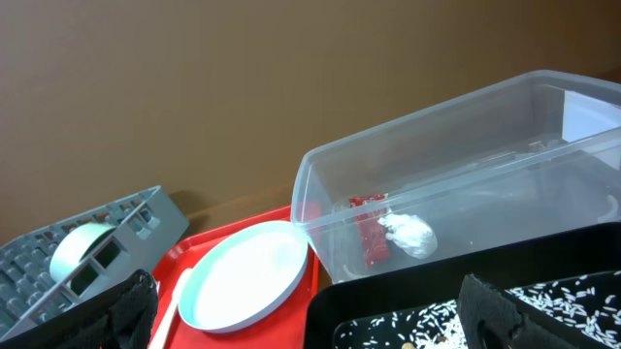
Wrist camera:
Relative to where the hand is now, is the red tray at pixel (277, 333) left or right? Left.
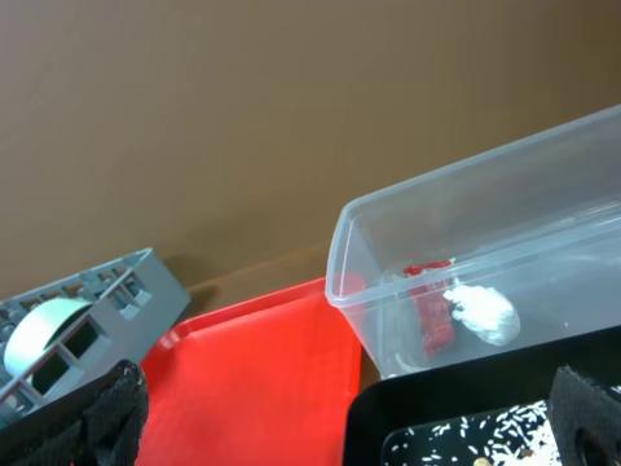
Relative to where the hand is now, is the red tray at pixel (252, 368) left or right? Left.
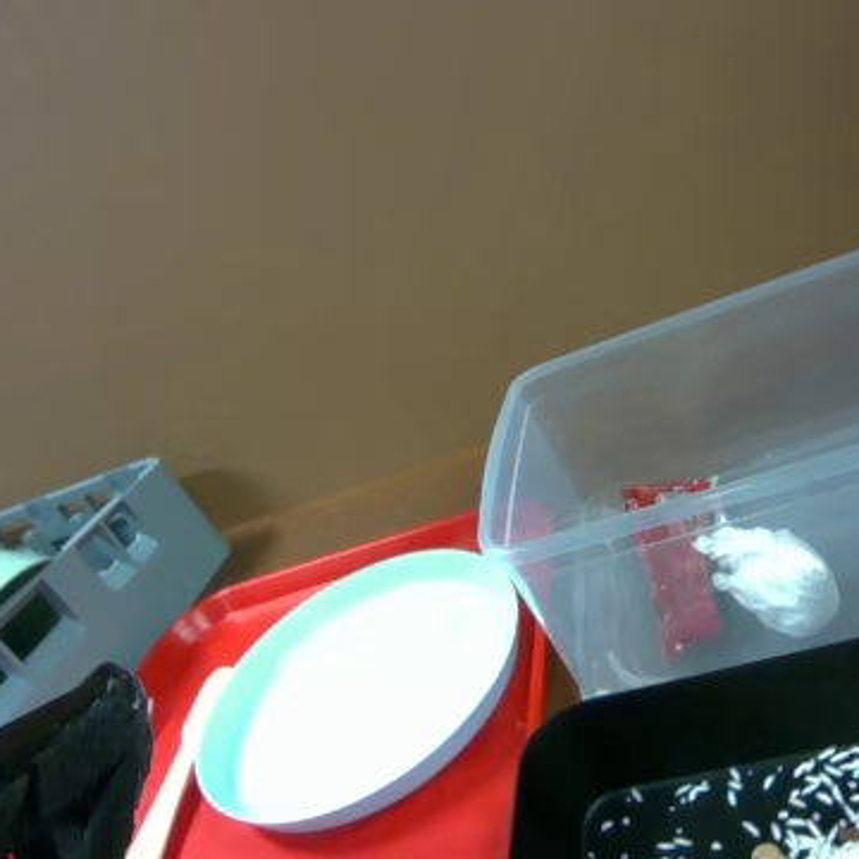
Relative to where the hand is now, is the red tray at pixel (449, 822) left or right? Left.
